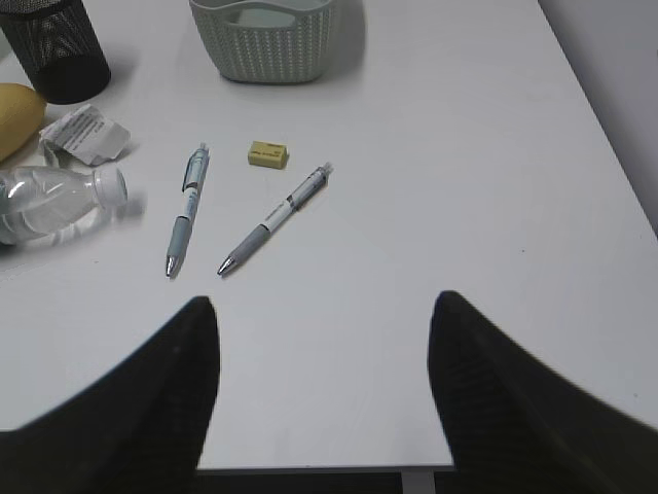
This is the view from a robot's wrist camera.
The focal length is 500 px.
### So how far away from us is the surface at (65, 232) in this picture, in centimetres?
Estimated at 42.2 cm.

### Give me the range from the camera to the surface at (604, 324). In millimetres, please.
It's 366 mm away.

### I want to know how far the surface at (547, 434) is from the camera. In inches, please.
2.6 in, roughly.

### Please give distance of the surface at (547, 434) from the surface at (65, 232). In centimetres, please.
Looks like 43.4 cm.

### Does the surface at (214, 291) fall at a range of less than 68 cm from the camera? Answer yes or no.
yes

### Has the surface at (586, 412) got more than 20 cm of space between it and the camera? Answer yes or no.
no

